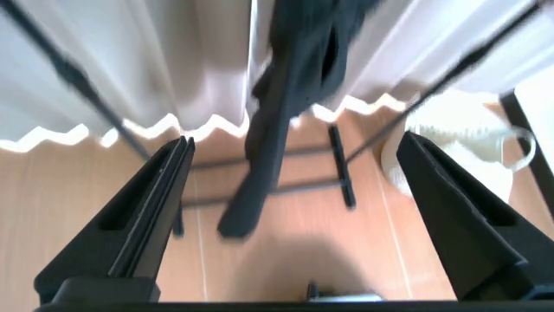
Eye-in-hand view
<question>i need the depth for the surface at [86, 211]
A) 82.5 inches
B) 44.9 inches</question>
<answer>B</answer>
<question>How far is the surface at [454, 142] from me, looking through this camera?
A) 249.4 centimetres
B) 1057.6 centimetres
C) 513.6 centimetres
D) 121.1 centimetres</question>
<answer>D</answer>
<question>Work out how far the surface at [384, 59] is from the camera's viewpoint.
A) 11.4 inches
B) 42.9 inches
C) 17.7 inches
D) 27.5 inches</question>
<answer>B</answer>
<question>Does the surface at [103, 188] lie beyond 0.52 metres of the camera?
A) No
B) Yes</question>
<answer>B</answer>
